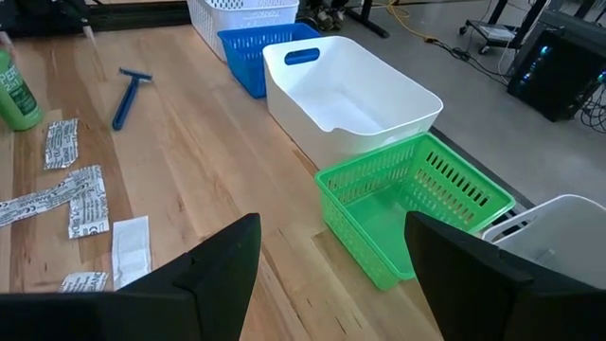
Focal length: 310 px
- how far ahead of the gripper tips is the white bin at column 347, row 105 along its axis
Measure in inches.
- ~14.2 inches
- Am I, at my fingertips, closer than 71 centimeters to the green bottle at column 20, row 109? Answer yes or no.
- Yes
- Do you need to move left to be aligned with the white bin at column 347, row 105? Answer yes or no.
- No
